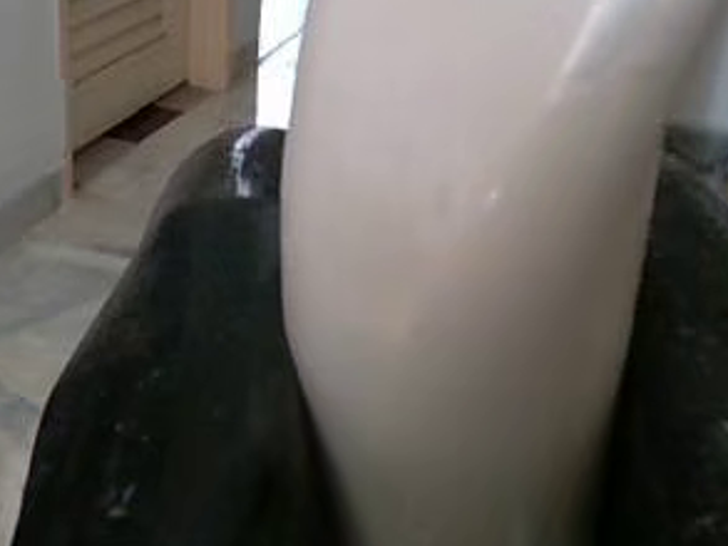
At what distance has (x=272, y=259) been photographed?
65mm

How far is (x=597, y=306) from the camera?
56mm

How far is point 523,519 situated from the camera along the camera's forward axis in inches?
2.48

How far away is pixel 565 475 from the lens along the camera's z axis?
62mm

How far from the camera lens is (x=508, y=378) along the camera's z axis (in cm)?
5.7

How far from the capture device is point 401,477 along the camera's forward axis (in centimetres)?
6.0

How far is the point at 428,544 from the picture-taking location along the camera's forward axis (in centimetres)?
6.3

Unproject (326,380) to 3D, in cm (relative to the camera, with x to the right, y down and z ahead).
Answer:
(-0.2, 0.6, 5.9)

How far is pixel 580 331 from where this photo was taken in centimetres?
5.7

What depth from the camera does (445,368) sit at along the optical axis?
5.6 centimetres

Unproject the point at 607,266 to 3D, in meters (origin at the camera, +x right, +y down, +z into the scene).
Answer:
(0.013, 0.000, 0.056)

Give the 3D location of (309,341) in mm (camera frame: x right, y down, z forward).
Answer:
(-3, 4, 59)
